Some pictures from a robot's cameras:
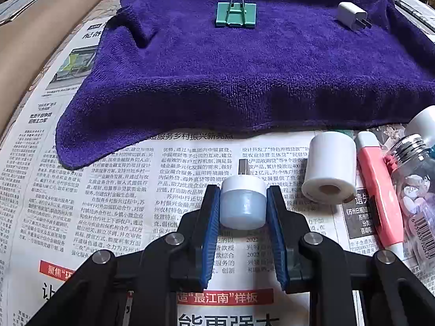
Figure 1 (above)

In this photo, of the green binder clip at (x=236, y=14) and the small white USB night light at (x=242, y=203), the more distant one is the green binder clip.
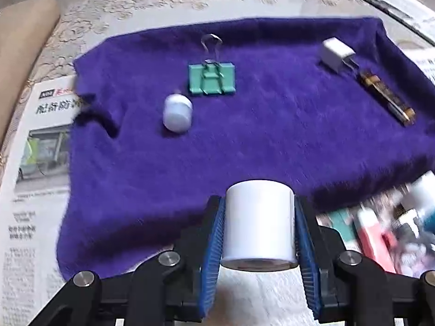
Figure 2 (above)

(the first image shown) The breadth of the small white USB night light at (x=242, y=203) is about 2 centimetres.
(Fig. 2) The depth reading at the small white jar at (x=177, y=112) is 22 centimetres.
